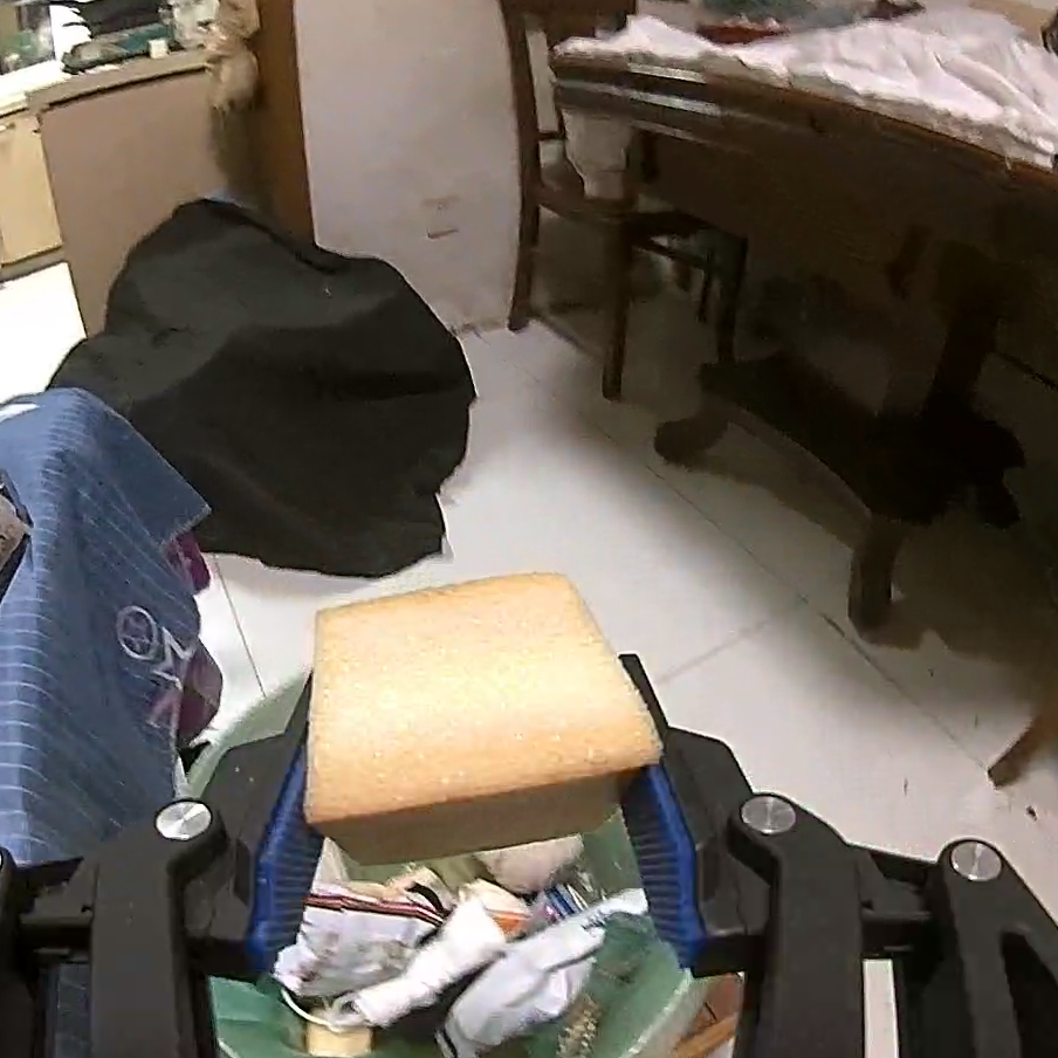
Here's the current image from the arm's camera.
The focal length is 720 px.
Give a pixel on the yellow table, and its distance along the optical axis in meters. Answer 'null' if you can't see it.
null
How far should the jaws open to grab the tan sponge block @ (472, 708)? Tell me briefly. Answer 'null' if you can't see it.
I'd say 0.044 m.
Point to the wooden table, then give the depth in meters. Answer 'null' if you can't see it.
(940, 172), 0.415 m
